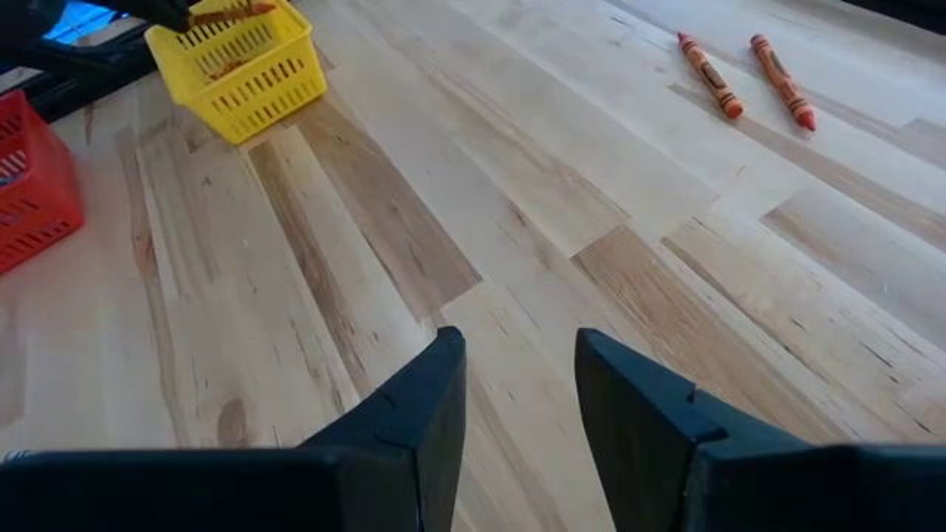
Which side of the gripper jaws is the yellow tray at 244,98 on in the image, right or left? Answer: left
Comparing the gripper with the orange crayon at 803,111, is the gripper the one farther to the right? Answer yes or no. Answer: No.
